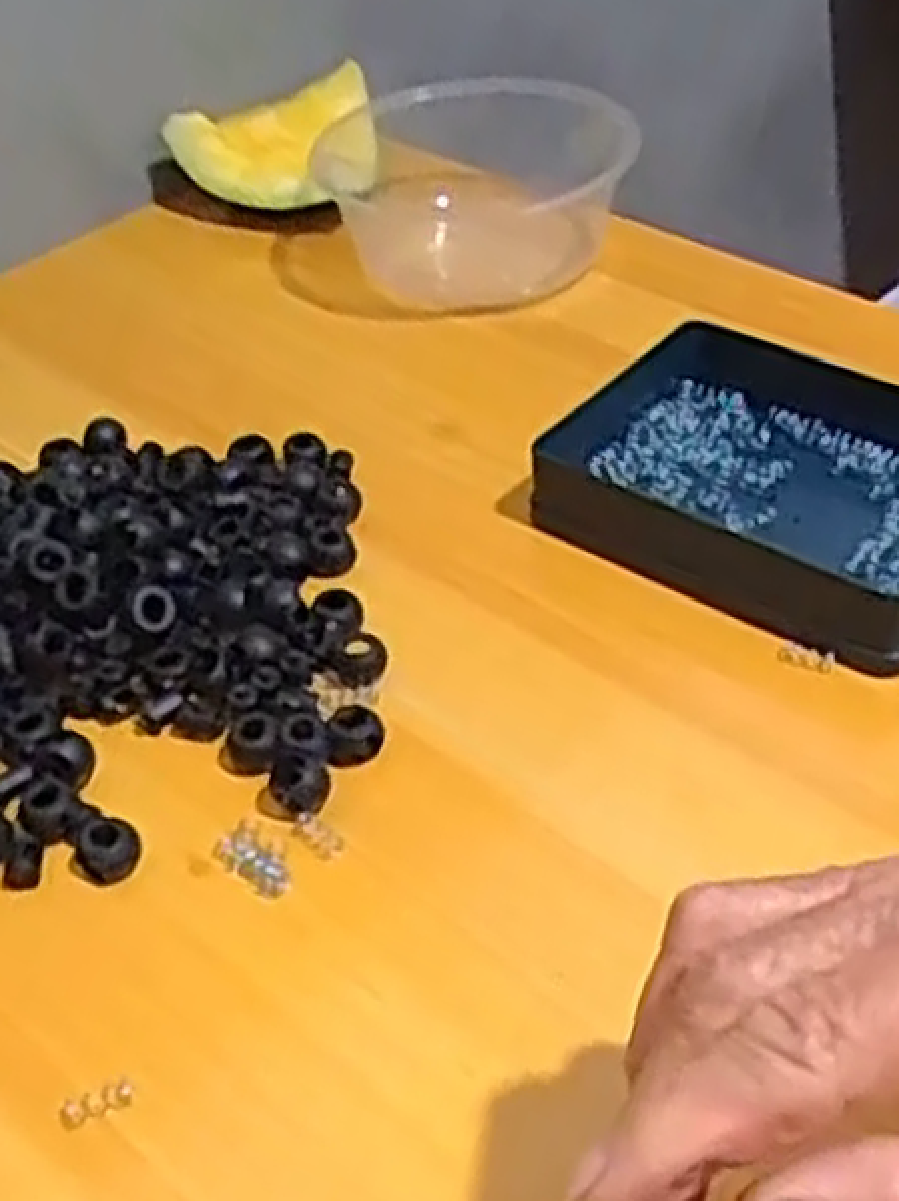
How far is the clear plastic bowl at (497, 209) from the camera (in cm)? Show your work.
Edges: (312, 153), (639, 153)
Physical size ≈ 15.3 cm
Size in pixels = 639 - 312 = 327 px
Focal length ≈ 1430 px
Depth = focal length * physical size / size in pixels = 1430 * 15.3 / 327 = 66.9 cm
